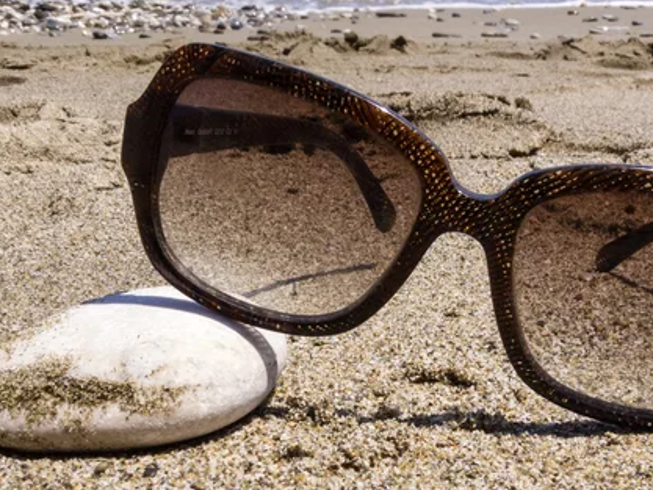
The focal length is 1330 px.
> Report the depth value at the sunglasses lens near <649, 296>. Answer in centimeters. No need to be exact.
29 cm
> What distance separates the sunglasses temple arm near <279, 136> from the camera? Answer in centimeters. No need to be exact.
30 cm
> what is distance of the pebble near <124, 378> to the camera
Answer in centimeters. No need to be exact.
28 cm
